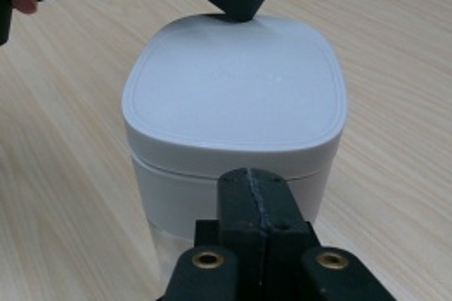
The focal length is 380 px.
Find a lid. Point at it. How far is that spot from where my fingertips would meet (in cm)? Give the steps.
Where the fingertips would meet: pixel (245, 198), depth ≈ 11.2 cm
Lid: pixel (236, 97), depth ≈ 12.4 cm
Forward = object depth - fingertip depth = 12.4 - 11.2 = 1.2 cm
Right of the fingertips ≈ -0.2 cm
Down from the fingertips ≈ -3.2 cm
Distance = sqrt(forward^2 + right^2 + down^2) = sqrt(1.2^2 + (-0.2)^2 + (-3.2)^2) = 3.4 cm
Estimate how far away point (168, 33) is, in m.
0.15
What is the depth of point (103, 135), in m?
0.28
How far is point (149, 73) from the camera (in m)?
0.13
